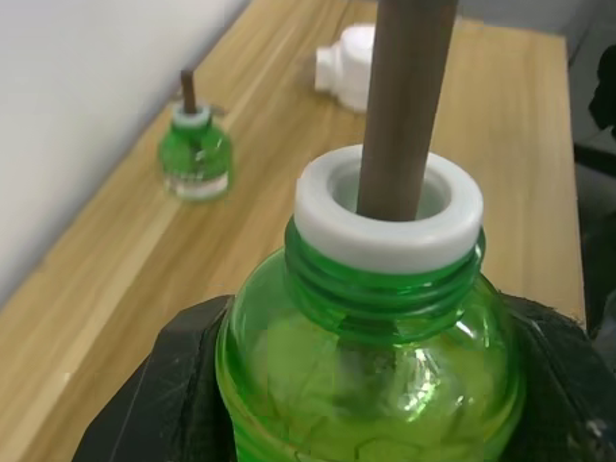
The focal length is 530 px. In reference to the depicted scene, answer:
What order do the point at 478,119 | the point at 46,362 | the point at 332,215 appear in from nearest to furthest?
the point at 332,215 < the point at 46,362 < the point at 478,119

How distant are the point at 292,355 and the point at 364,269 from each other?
0.016 meters

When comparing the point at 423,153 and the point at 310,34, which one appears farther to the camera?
the point at 310,34

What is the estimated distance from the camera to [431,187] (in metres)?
0.070

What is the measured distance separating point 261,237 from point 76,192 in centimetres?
12.5

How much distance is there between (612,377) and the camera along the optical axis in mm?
64

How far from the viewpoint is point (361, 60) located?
1.138ft

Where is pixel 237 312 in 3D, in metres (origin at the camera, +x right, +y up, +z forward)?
(-0.010, -0.011, 0.074)

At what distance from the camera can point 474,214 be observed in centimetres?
6.3

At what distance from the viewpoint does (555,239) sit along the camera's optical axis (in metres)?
0.324

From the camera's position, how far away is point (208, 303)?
0.083 metres

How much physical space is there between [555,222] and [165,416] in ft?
1.065

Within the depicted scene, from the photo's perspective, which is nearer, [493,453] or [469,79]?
[493,453]

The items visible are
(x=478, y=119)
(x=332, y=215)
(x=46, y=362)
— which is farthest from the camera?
(x=478, y=119)

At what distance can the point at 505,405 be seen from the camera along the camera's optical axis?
2.70 inches

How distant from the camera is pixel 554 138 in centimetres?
39.0

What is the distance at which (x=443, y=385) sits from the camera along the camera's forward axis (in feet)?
0.216

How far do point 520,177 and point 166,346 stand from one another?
336 millimetres

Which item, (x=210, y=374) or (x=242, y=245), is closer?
(x=210, y=374)

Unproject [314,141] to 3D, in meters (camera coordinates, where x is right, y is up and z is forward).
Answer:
(0.004, 0.063, 0.379)

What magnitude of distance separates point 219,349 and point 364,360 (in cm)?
2.1

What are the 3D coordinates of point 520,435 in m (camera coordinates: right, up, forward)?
(0.030, -0.028, 0.072)

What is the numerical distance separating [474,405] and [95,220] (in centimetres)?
29.8
